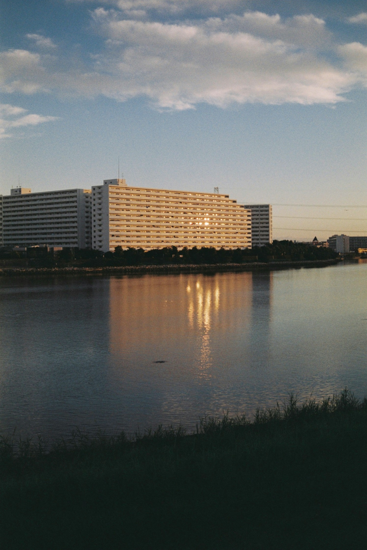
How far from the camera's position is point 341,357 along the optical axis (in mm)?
20781

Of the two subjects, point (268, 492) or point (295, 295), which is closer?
point (268, 492)

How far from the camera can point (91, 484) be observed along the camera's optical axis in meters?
7.08

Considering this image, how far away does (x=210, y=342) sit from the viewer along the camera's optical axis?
26.1m

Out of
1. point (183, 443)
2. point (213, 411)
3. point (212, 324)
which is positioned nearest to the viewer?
point (183, 443)

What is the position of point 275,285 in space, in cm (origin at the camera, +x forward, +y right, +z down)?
(6950, 1244, 142)

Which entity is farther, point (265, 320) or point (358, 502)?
point (265, 320)

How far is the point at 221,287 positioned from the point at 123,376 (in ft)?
168

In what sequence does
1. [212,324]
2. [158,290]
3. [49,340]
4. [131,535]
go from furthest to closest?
[158,290] → [212,324] → [49,340] → [131,535]

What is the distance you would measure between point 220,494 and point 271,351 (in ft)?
54.8

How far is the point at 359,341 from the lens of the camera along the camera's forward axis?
24516mm

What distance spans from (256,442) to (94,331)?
22861 mm

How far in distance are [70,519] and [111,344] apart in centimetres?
2010

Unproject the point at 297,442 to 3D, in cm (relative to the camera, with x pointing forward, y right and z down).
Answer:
(836, 186, 274)

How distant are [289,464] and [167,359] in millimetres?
14404

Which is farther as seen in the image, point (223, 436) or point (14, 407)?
point (14, 407)

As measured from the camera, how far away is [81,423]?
12.8 metres

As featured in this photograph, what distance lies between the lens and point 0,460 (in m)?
8.81

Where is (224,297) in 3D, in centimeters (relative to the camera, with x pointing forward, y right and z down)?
(5316, 428, 230)

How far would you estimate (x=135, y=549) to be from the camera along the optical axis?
5.34 m

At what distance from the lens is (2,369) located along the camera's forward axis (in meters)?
20.4

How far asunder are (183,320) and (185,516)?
29.4 meters

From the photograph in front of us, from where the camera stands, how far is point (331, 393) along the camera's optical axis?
49.4 feet
